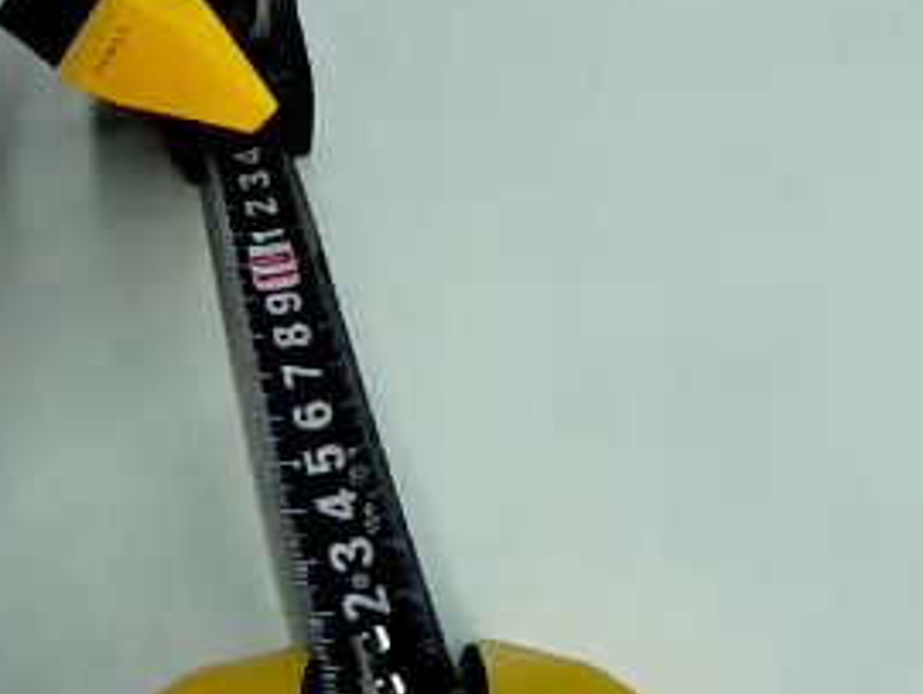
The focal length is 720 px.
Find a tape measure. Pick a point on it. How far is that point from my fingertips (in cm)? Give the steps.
Where the fingertips would meet: pixel (422, 641), depth ≈ 12.5 cm
Tape measure: pixel (364, 610), depth ≈ 11.5 cm
Ahead = object depth - fingertip depth = 11.5 - 12.5 = -1.0 cm
Right of the fingertips ≈ -1.0 cm
Down from the fingertips ≈ -1.1 cm
Total distance = √(ahead² + right² + down²) = √((-1.0)² + (-1.0)² + (-1.1)²) = 1.8 cm
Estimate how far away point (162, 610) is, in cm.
13.0
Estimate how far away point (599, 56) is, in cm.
21.9
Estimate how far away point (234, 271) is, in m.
0.161
